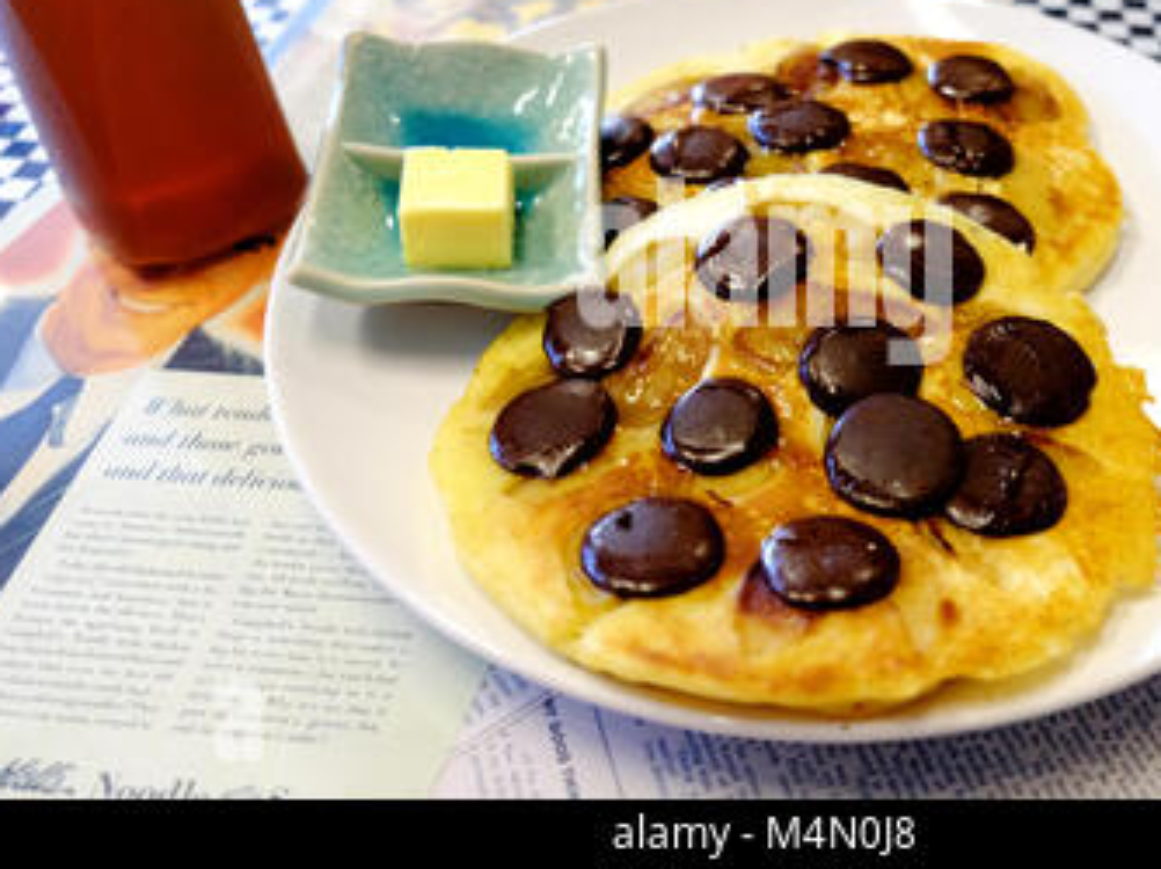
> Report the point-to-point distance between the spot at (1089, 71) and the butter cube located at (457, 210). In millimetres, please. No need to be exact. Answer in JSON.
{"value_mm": 189}
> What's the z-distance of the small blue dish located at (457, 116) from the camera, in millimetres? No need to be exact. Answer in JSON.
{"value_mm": 395}
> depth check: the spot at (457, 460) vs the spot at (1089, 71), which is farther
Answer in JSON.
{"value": "spot at (1089, 71)"}
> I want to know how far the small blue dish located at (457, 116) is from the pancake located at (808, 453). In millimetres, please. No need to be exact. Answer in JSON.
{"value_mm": 145}
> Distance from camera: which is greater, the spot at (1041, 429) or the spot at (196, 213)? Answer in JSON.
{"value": "spot at (196, 213)"}
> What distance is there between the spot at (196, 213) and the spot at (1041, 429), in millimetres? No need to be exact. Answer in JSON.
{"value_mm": 213}
